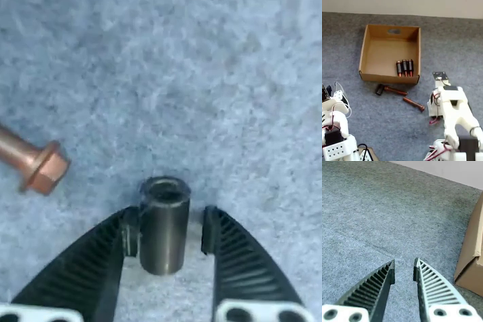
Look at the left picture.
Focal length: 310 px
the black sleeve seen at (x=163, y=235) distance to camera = 0.11 metres
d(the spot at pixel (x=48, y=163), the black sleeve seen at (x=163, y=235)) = 0.04 metres
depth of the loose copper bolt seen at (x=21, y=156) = 0.10 metres
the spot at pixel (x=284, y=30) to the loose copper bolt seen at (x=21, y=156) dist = 0.09 metres
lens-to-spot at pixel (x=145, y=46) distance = 0.09 metres
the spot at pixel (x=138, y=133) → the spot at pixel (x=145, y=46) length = 0.03 metres
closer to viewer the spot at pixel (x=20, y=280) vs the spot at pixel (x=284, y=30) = the spot at pixel (x=284, y=30)
